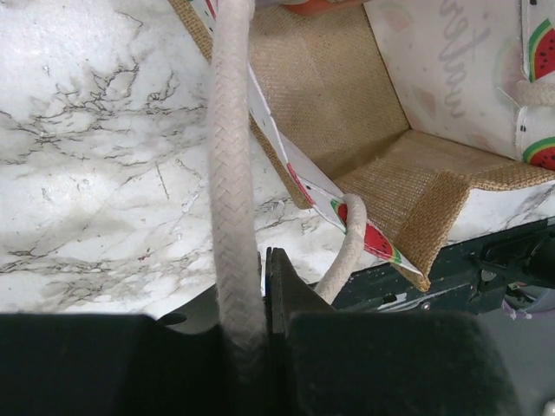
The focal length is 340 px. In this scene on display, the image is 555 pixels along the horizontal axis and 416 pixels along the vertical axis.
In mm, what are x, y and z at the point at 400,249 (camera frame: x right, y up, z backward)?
(69, -21, -196)

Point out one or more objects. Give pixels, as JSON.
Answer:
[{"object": "white rope handle", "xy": [235, 173]}]

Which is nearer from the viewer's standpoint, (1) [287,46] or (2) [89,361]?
(2) [89,361]

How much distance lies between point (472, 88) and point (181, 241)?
0.247 metres

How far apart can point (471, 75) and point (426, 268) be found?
0.130 m

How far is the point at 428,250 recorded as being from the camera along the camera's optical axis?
180 mm

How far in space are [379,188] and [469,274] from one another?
11.34 inches

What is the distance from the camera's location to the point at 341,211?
170 millimetres

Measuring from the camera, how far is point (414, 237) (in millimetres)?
190

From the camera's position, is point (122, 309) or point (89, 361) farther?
point (122, 309)

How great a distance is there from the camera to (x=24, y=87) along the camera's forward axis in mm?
219

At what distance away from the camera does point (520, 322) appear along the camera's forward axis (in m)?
0.511

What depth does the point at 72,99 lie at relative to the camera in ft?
0.755

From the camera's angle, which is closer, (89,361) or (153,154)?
(89,361)

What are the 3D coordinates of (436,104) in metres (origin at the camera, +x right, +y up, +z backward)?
(0.117, 0.081, -0.254)

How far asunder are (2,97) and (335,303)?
34.1 centimetres

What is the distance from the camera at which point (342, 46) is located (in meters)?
0.274

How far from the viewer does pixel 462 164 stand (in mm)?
211
